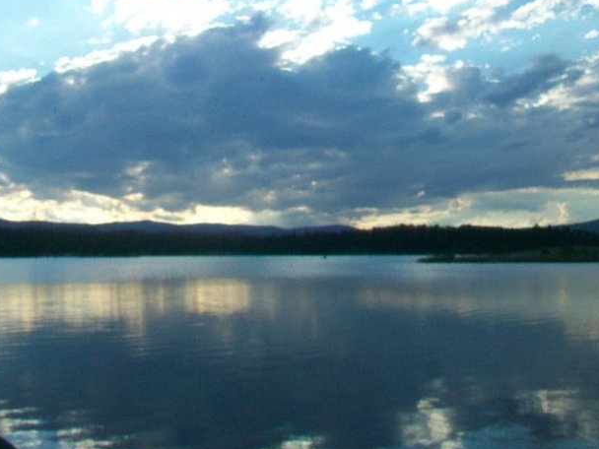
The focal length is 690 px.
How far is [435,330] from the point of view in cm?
2561

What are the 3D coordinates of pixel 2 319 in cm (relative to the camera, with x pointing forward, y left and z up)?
(3084, 1330, -427)

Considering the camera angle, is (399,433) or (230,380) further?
(230,380)

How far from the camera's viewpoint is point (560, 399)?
14201mm

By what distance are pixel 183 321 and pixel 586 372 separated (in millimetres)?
17147

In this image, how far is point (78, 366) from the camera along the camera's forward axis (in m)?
18.5

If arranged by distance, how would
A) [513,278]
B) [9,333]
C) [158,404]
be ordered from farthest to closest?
[513,278] > [9,333] > [158,404]

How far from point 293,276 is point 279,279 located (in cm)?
693

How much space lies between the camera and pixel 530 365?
59.2 ft

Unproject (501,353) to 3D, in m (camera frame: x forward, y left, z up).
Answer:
(20.00, -5.92, -3.79)

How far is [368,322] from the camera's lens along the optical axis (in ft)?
92.6

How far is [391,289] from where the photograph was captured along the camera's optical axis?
4863cm

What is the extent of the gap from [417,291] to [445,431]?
3514cm

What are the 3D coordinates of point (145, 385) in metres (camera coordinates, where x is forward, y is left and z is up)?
(15.85, 3.57, -3.73)

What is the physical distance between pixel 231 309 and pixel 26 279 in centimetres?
4442

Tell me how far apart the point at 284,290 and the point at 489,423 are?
119 ft

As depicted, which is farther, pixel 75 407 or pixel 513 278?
pixel 513 278

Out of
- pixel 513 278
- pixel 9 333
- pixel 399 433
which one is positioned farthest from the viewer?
pixel 513 278

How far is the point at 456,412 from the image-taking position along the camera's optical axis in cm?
1325

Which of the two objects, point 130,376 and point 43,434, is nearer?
point 43,434

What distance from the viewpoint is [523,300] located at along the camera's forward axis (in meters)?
38.5

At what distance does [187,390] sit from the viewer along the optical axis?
15214mm

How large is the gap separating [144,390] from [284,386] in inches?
123
